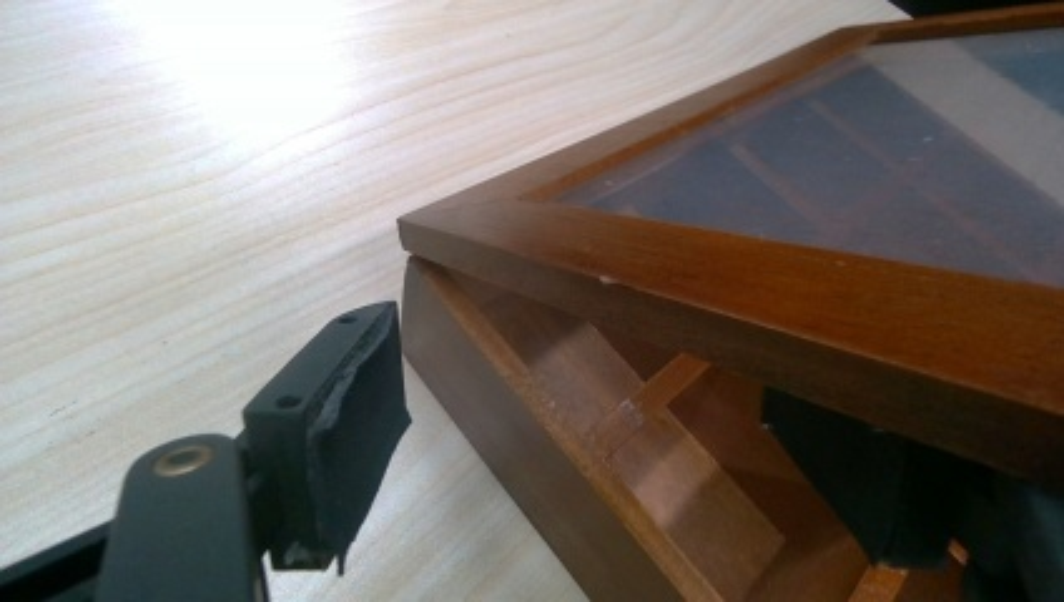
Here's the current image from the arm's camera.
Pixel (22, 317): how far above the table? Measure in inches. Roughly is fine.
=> around 0 in
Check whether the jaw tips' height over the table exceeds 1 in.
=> yes
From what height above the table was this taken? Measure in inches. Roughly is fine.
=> around 7 in
